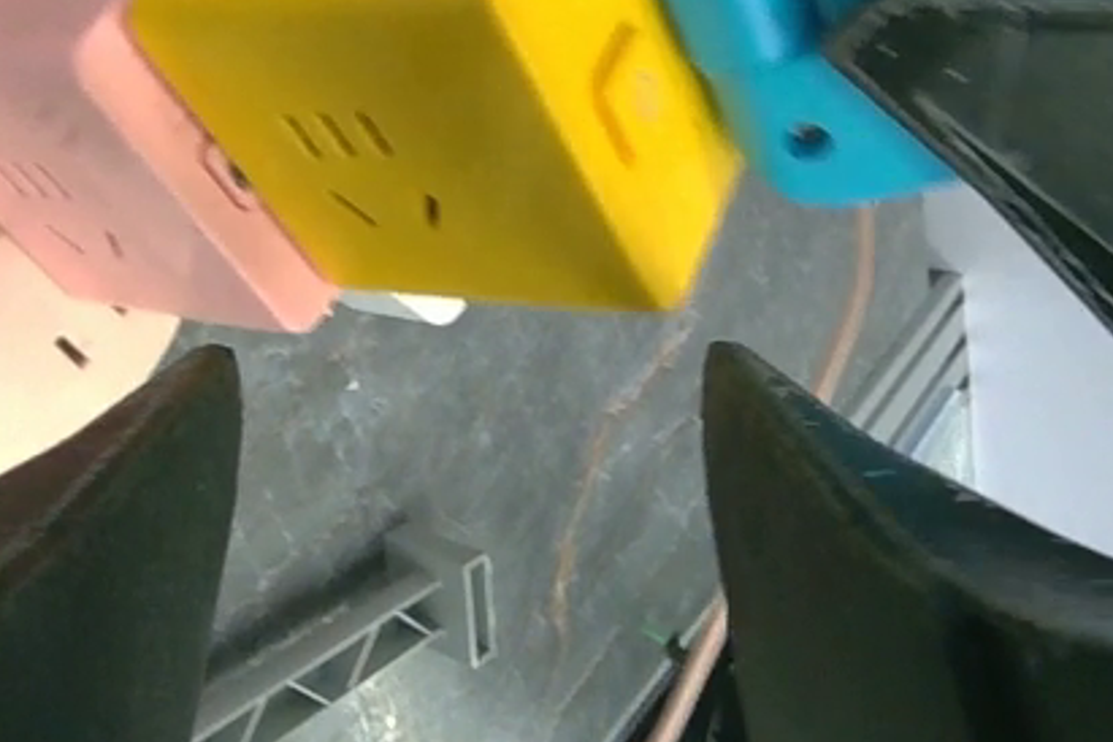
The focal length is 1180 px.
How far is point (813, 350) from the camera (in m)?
0.541
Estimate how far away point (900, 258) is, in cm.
61.2
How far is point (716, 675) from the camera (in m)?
0.474
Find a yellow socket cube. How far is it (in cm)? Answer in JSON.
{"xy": [394, 20], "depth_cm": 12.5}
